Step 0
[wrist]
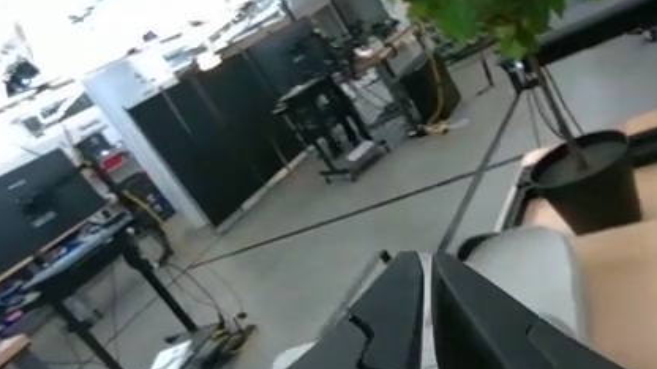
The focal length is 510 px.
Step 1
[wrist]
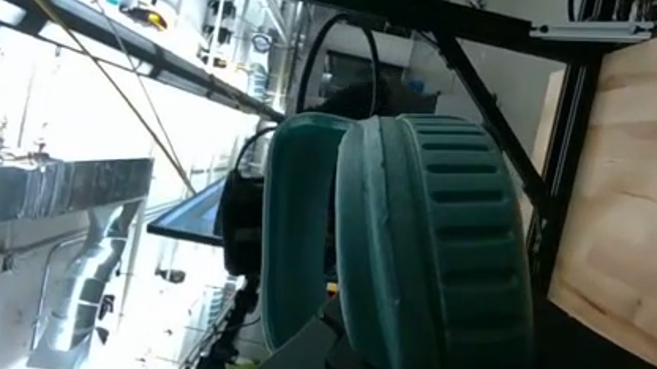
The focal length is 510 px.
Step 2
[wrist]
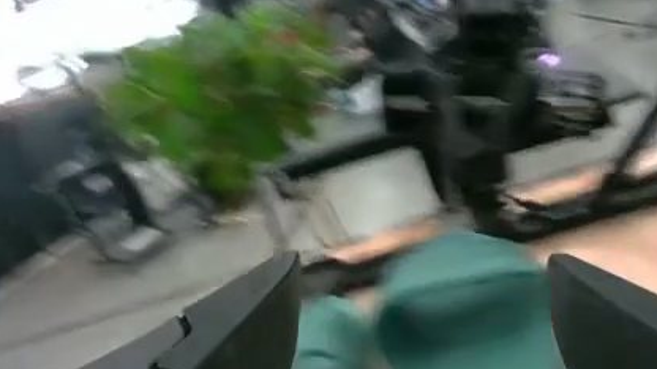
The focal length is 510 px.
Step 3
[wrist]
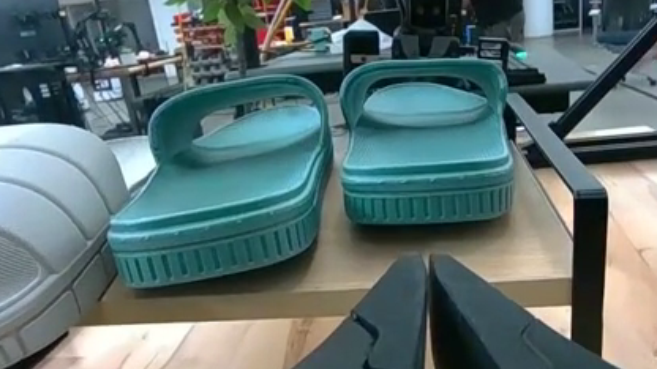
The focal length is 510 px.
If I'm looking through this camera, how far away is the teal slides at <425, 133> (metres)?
0.29 meters
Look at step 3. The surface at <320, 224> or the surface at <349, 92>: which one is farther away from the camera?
the surface at <349, 92>
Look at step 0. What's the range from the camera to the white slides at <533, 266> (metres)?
0.32 meters
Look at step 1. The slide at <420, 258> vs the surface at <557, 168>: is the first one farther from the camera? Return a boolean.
false
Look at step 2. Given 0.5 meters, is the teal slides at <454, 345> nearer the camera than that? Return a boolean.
true
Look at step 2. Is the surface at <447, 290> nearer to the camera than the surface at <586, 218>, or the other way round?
the surface at <447, 290>
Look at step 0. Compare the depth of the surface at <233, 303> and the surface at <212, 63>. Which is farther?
the surface at <212, 63>
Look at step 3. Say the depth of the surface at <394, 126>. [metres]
0.31 meters
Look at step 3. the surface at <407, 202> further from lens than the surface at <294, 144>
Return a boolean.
false
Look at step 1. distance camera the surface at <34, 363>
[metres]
3.78 meters
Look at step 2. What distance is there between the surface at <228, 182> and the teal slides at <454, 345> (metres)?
0.32 meters
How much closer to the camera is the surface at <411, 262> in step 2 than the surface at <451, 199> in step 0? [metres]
2.79 meters
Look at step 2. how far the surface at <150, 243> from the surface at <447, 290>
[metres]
4.43 meters
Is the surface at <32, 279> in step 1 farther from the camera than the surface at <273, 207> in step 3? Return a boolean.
true
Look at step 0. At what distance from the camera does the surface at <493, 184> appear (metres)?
2.94 meters
